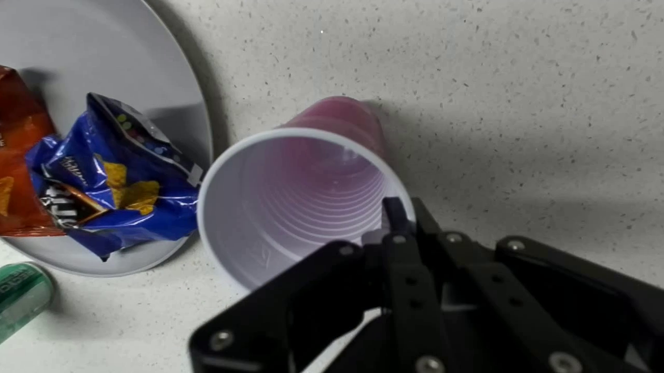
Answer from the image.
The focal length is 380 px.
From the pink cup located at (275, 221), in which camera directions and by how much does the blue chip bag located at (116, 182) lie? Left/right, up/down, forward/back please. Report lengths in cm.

11.2 to the left, 2.1 up, 4.7 forward

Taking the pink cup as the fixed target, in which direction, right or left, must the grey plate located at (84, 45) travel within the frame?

right

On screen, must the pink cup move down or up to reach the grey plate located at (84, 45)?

up

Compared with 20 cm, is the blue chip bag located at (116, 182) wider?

no

